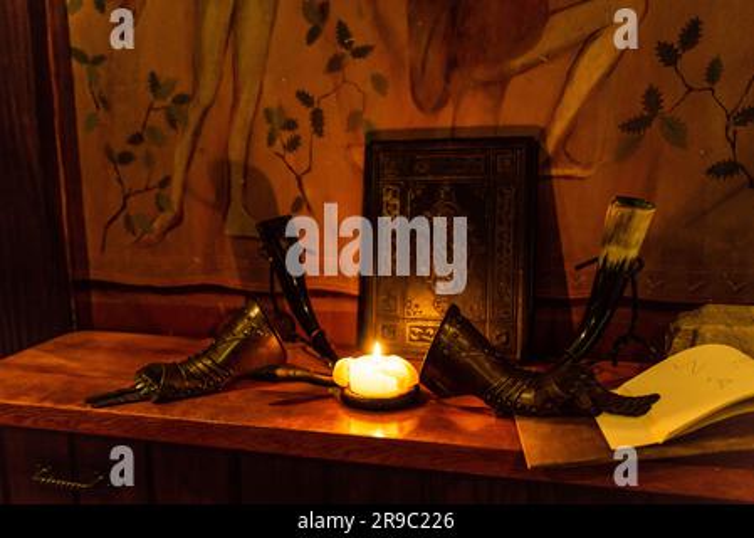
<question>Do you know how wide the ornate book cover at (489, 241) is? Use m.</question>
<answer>~0.251 m</answer>
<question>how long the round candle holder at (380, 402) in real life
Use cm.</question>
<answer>~11.3 cm</answer>
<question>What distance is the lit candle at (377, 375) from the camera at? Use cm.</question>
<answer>~121.0 cm</answer>
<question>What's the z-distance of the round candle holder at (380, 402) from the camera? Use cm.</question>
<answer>~121.0 cm</answer>
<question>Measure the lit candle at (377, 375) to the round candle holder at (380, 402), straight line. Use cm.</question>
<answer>~3.7 cm</answer>
